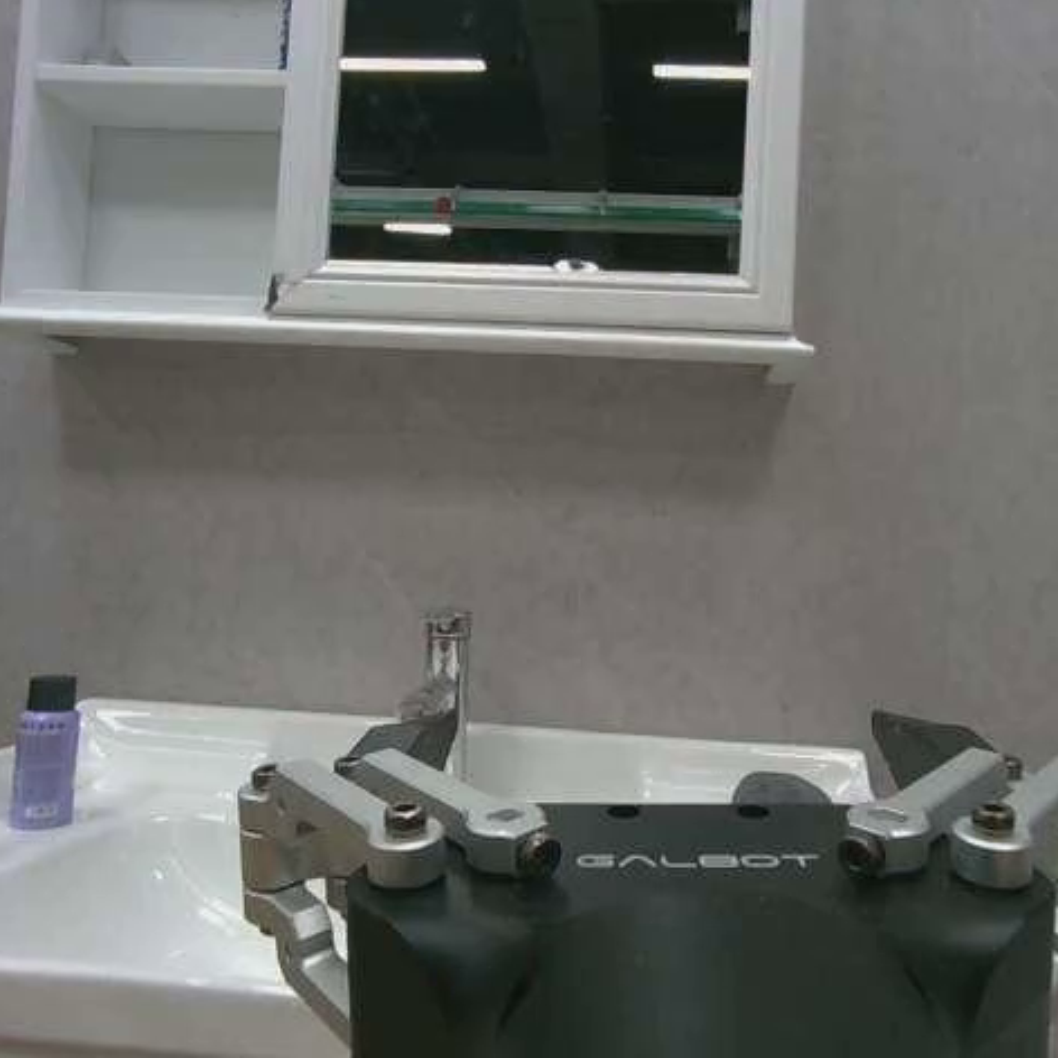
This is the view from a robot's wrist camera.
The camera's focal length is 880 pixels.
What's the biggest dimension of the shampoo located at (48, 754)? Around 4.9 inches long.
